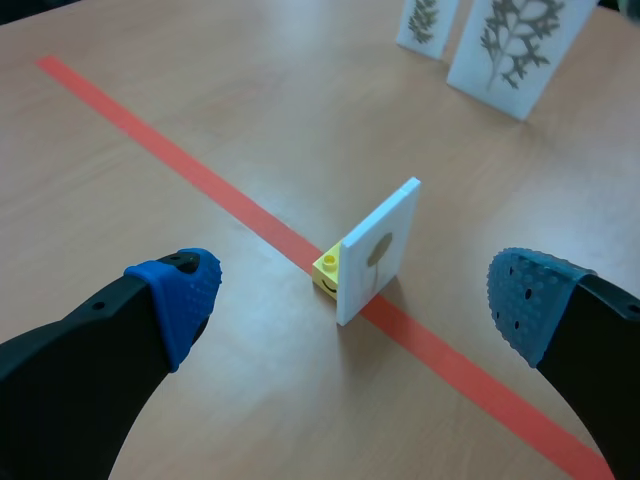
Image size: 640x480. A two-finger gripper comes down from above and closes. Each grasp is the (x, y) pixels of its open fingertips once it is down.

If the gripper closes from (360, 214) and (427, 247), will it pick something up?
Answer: Yes

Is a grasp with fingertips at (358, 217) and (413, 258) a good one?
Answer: Yes

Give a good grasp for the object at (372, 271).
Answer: [[343, 229], [407, 265]]

